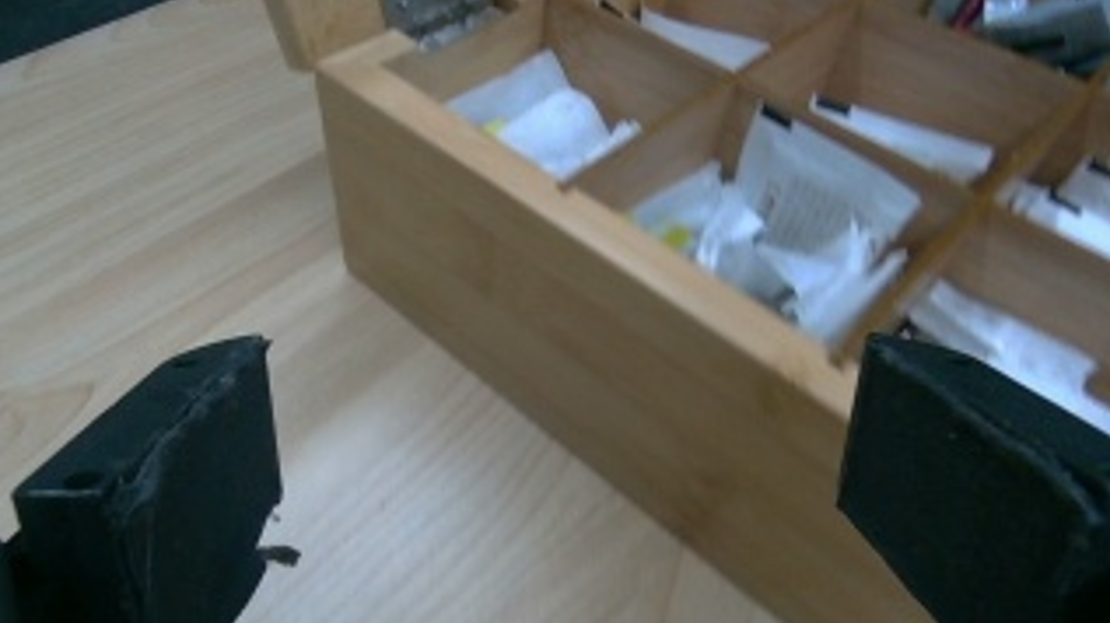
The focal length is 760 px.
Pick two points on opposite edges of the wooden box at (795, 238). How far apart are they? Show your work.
Actual size ≈ 16.7 cm
Edges: (606, 473), (961, 35)
Size in pixels = sqrt((961 - 606)^2 + (473 - 35)^2) = 564 px
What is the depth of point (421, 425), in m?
0.220
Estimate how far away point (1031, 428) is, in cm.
6.2
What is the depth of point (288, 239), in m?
0.264
